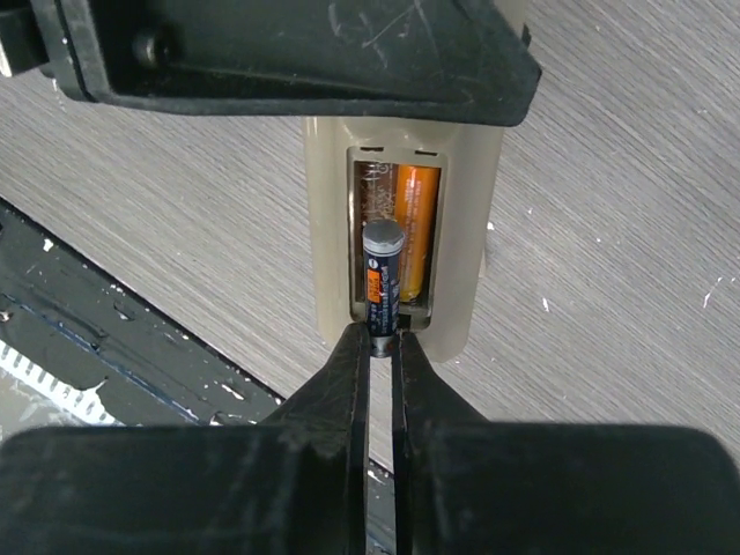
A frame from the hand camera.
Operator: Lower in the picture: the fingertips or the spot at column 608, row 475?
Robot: the spot at column 608, row 475
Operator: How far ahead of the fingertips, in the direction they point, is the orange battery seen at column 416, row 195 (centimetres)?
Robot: 1.3 centimetres
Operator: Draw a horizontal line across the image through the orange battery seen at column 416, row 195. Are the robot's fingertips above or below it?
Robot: below
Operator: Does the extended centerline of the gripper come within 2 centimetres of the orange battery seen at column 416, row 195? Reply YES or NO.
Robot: NO
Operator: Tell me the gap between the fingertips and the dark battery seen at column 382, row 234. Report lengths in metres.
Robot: 0.042 metres
